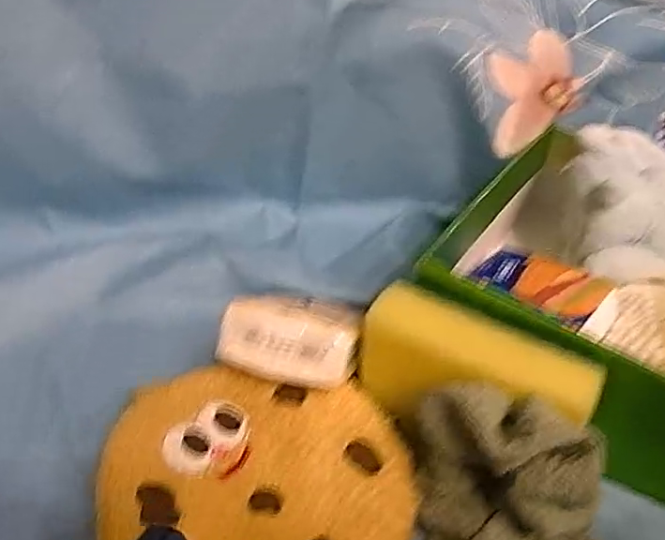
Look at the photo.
nearest pick (the blue floral sheet near (110, 64), the point at (629, 534))	point at (629, 534)
the point at (369, 342) z-depth (centimeters)	22
proximity winner the point at (589, 494) vs the point at (254, 90)	point at (589, 494)
the cookie plush near (255, 495) distance from viewpoint (centimeters)	20
